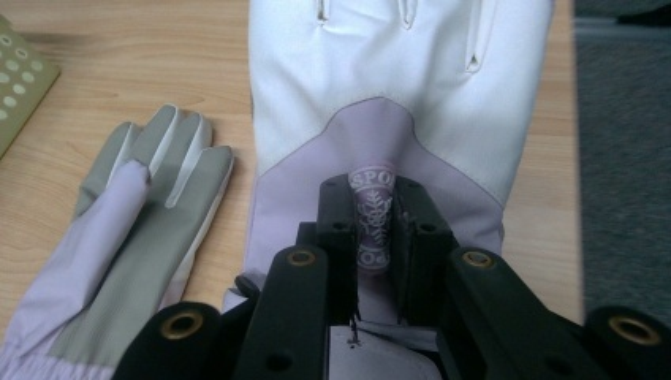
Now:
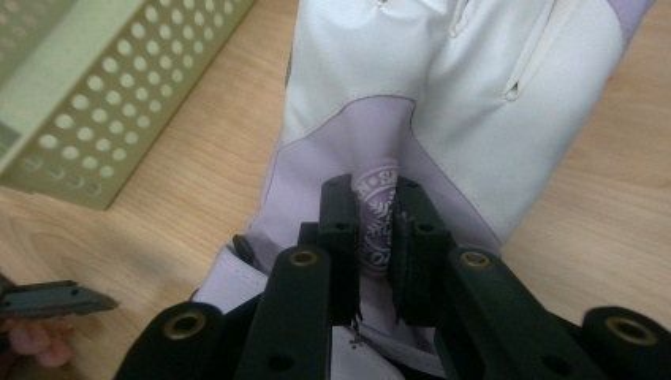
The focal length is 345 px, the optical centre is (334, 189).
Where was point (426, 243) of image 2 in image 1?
on the gripper
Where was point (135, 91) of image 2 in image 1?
out of view
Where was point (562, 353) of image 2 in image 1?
on the gripper
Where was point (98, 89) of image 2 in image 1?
out of view
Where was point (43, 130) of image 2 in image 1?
out of view
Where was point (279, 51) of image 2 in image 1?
[57, 142]
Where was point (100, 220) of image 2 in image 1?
out of view
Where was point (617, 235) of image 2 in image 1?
hidden
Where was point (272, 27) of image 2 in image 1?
[53, 122]
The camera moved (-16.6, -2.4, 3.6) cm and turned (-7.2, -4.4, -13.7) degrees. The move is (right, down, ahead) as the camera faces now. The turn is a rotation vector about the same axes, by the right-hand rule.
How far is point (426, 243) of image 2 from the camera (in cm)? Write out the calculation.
Match in image 1: it moves with the camera, so can't triangulate
Depth by eye ≈ 7.5 cm
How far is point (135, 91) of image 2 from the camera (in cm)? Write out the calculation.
Match in image 1: out of view, so can't triangulate
Depth by eye ≈ 24.1 cm
